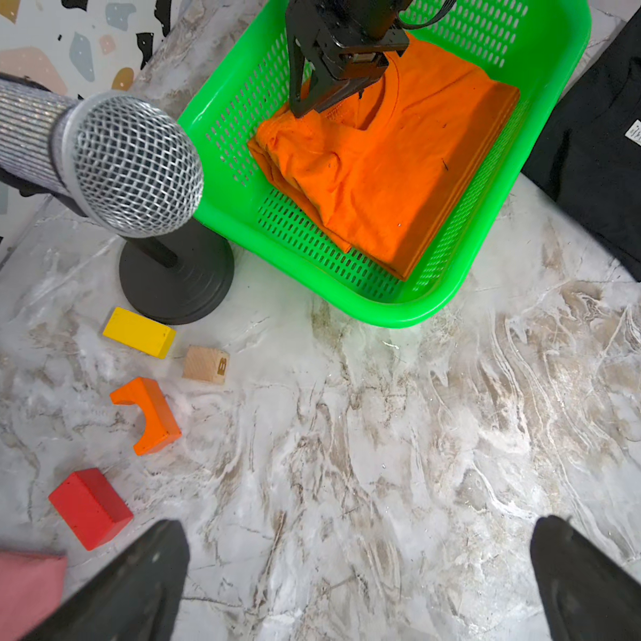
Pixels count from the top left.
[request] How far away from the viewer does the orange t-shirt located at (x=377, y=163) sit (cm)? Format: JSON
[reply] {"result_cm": 38.2}
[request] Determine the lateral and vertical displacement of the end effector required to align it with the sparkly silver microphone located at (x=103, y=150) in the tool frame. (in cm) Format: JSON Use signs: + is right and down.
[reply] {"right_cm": -9.6, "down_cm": -8.4}
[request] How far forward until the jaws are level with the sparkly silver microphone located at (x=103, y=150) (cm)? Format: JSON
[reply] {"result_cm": 8.4}
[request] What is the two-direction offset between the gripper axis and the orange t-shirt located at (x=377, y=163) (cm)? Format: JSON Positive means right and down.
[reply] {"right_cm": 1.5, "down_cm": -6.4}
